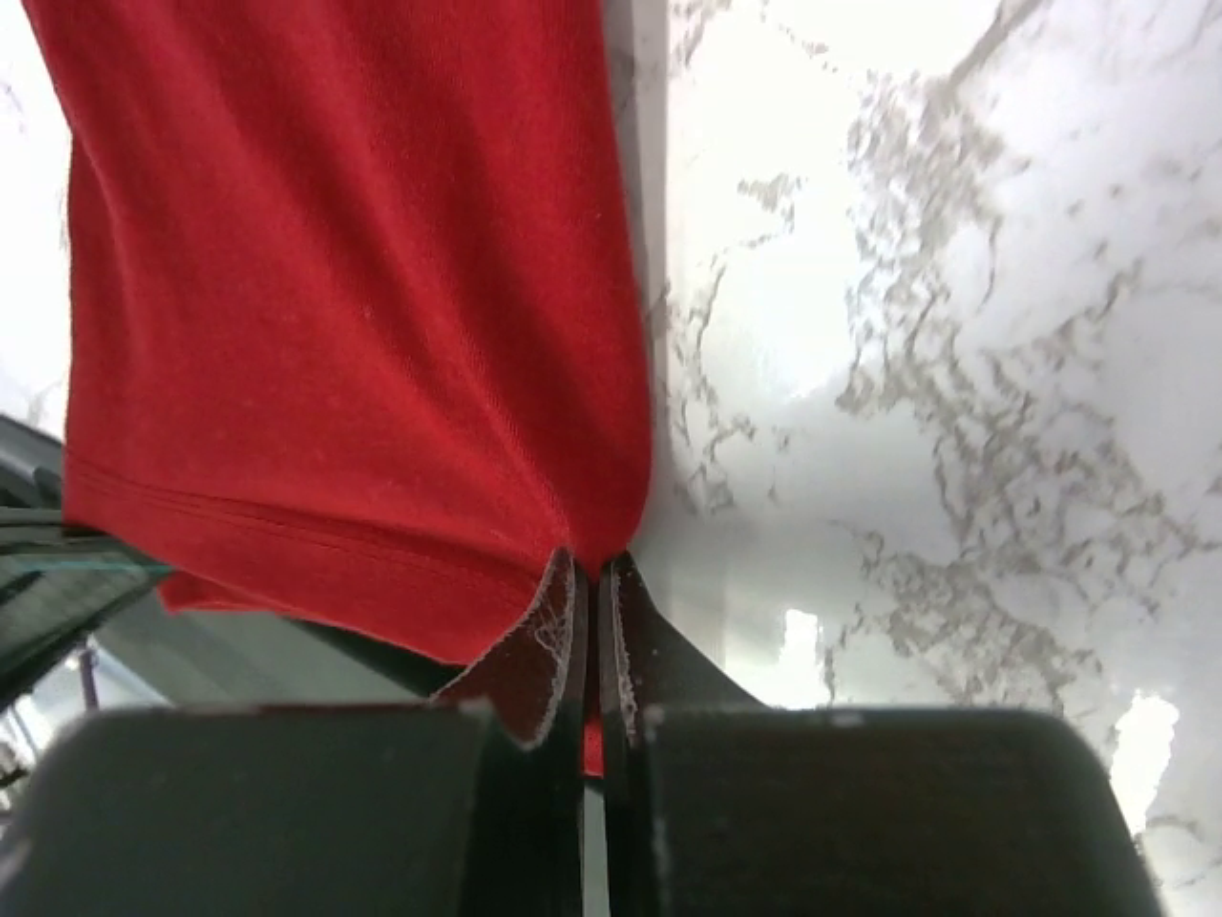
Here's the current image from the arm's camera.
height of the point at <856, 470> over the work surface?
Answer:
Its height is 0.0 inches.
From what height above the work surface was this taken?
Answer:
The camera is at 4.1 inches.
